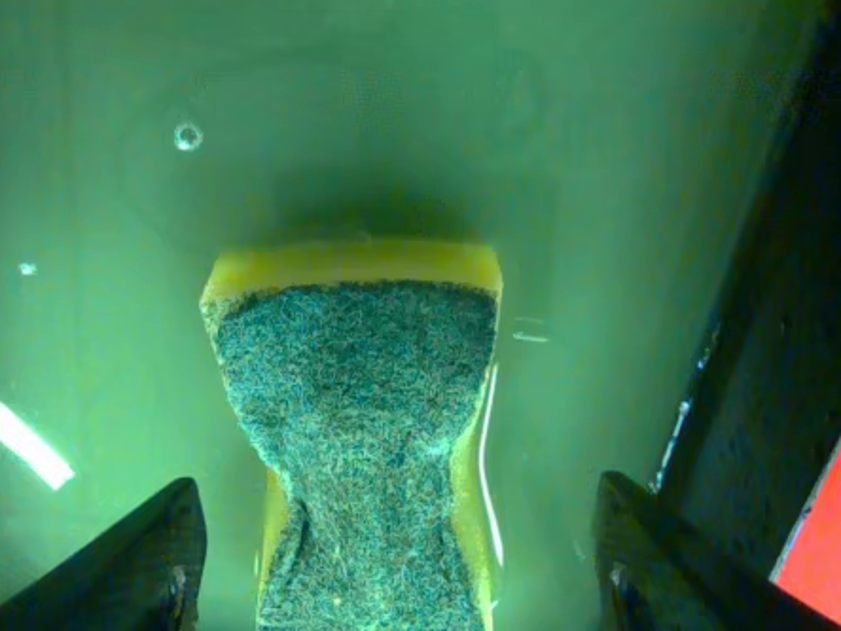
How far is the sponge from where the fingertips are in mm? Use a full sentence.
Answer:
The Euclidean distance from the gripper fingertips to the sponge is 31 mm.
